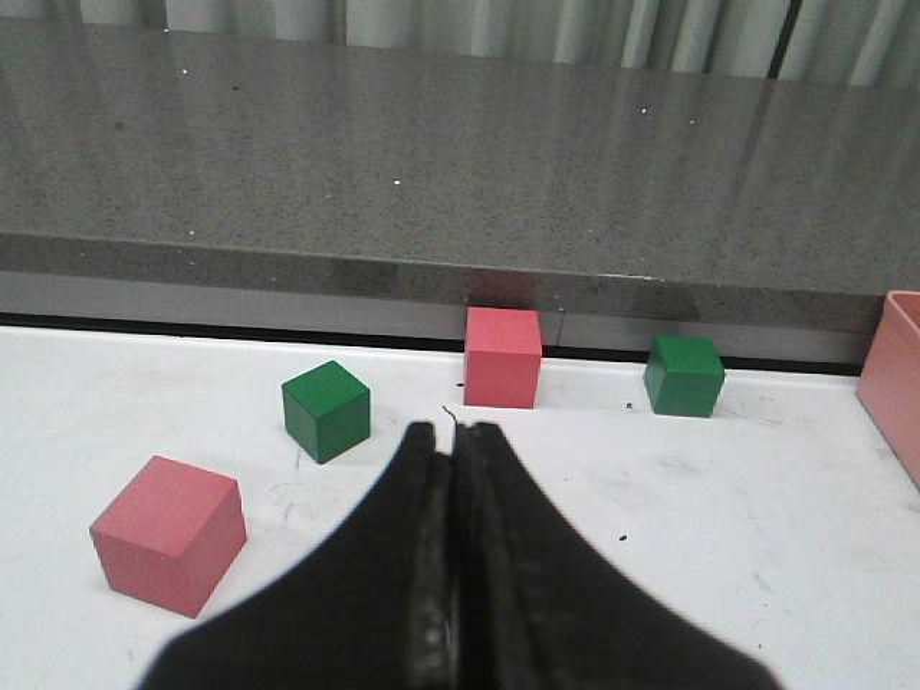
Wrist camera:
[request] A person facing toward the camera: which side of the pinkish-red cube near [170, 532] is the green cube near [327, 403] on for them, left or right?
(a) left
(b) right
[reply] a
[request] Suppose the robot is aiming for the pinkish-red cube near [170, 532] but is positioned above the green cube near [327, 403] by mistake. To fix this, should it move right or left?
(a) left
(b) right
[reply] a
